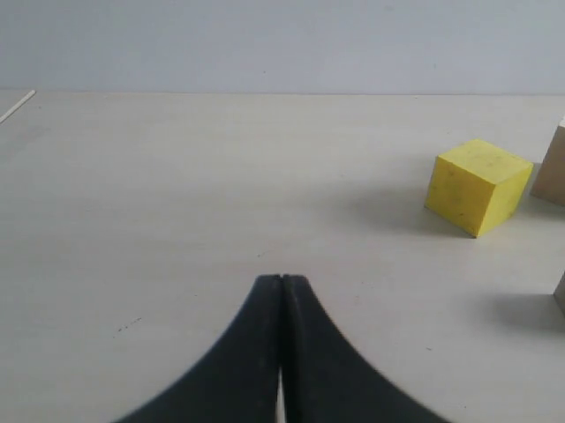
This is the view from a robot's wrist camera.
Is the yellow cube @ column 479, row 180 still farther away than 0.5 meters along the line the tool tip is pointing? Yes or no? No.
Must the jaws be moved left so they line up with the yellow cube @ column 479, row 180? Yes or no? No.
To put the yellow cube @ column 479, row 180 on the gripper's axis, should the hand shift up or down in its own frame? down
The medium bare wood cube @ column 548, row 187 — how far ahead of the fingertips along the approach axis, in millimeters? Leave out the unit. 313
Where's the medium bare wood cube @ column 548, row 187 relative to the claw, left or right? right
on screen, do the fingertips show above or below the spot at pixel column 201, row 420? Above.
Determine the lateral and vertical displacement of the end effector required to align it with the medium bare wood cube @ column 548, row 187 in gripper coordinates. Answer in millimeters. 266 to the right / 78 down
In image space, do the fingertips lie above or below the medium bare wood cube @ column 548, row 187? Below.
